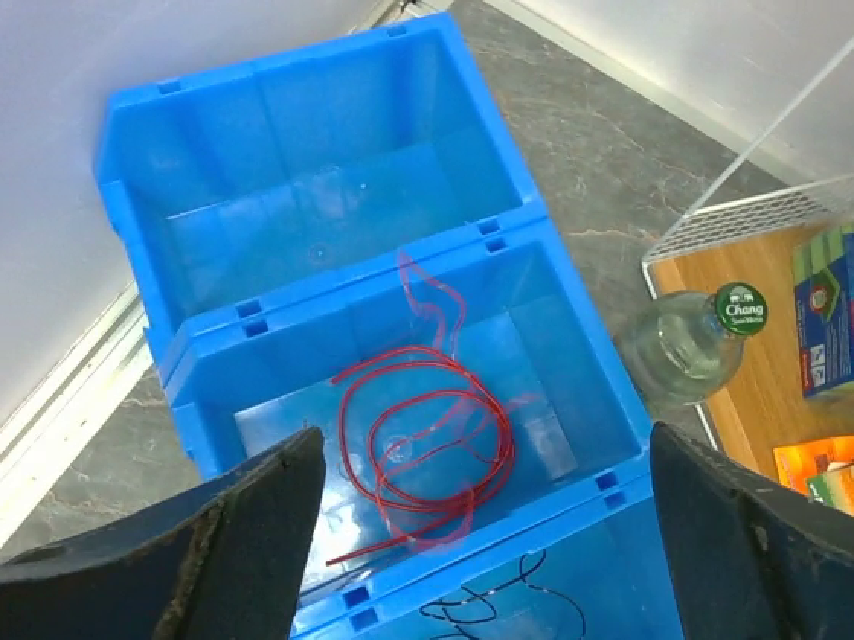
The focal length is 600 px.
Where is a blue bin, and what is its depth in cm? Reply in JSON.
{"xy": [266, 182], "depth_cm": 42.8}
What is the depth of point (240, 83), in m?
0.339
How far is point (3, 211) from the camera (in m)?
0.323
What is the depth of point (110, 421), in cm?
38.4
